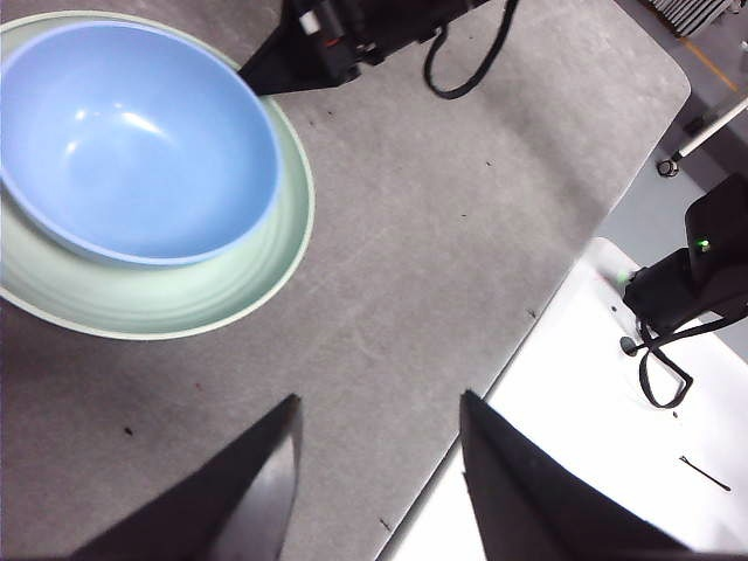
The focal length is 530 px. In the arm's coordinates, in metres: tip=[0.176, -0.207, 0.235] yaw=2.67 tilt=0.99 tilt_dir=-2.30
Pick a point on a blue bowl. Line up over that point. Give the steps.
Blue bowl: at (129, 142)
Going straight down, the gripper lands at: (243, 537)
Error right in the picture ≈ -0.107 m
Error up in the picture ≈ 0.210 m
Picture right, in the arm's axes = (cos(yaw), sin(yaw)) = (cos(2.67), sin(2.67)) = (-0.891, 0.454)
Picture up, in the arm's axes = (-sin(yaw), cos(yaw)) = (-0.454, -0.891)
Move = error right * picture right + error up * picture up = -0.107 * (-0.891, 0.454) + 0.210 * (-0.454, -0.891) = (0.000, -0.236) m
Goal = tip + move = (0.176, -0.207) + (0.000, -0.236) = (0.176, -0.443) m
Distance to move = sqrt(0.000^2 + (-0.236)^2) = 0.236 m
Already lined up (within 0.02 m)? 0.236 >= 0.02, so no
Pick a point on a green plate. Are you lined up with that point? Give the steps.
Green plate: at (152, 299)
Going straight down, the gripper lands at: (243, 537)
Error right in the picture ≈ -0.073 m
Error up in the picture ≈ 0.117 m
Picture right, in the arm's axes = (cos(yaw), sin(yaw)) = (cos(2.67), sin(2.67)) = (-0.891, 0.454)
Picture up, in the arm's axes = (-sin(yaw), cos(yaw)) = (-0.454, -0.891)
Move = error right * picture right + error up * picture up = -0.073 * (-0.891, 0.454) + 0.117 * (-0.454, -0.891) = (0.012, -0.137) m
Goal = tip + move = (0.176, -0.207) + (0.012, -0.137) = (0.188, -0.344) m
Distance to move = sqrt(0.012^2 + (-0.137)^2) = 0.138 m
Lined up (within 0.02 m)? 0.138 >= 0.02, so no
